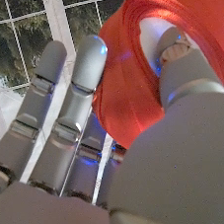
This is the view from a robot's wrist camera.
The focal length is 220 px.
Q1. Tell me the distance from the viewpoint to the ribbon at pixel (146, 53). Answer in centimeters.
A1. Estimated at 11.1 cm.

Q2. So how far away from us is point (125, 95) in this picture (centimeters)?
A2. About 11.4 cm.

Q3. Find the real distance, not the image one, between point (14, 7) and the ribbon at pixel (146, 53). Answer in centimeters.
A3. Around 48.5 cm, point to point.

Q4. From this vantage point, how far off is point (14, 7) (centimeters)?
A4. Depth: 49.7 cm.

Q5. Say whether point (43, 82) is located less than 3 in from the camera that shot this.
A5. Nope

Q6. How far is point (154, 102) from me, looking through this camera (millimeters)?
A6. 105 mm or so.

